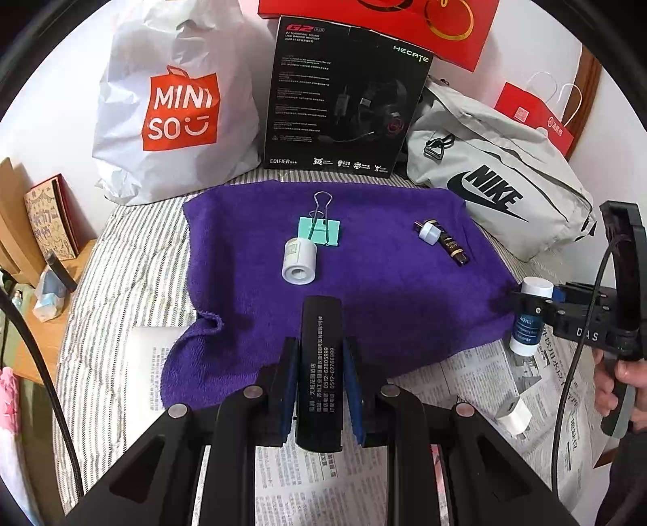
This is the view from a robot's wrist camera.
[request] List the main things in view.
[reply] Purple towel, binder clip, bags, headset box, small bottles, newspaper, gripper
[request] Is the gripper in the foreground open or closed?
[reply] Closed on a black object
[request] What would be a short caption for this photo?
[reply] Gripper holding a black item over a cluttered table
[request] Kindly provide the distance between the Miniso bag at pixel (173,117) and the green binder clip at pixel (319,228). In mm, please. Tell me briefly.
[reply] About 198 millimetres, straight-line.
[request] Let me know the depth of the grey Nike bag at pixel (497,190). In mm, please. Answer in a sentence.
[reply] The camera is 293 millimetres from the grey Nike bag at pixel (497,190).
